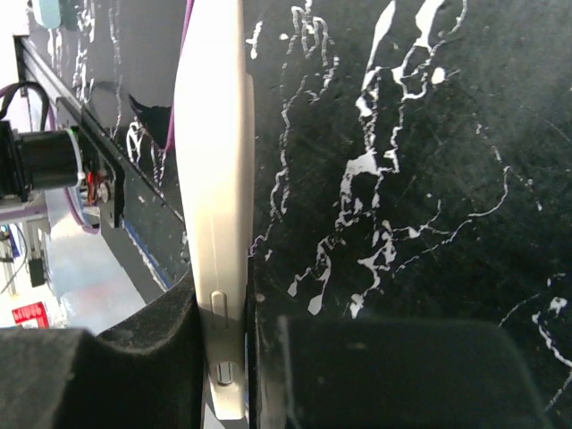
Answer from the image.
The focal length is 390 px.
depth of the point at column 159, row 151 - 28 cm
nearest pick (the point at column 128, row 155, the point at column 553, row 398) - The point at column 553, row 398
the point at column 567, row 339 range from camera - 11 cm
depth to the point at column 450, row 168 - 13 cm
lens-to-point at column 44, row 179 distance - 37 cm
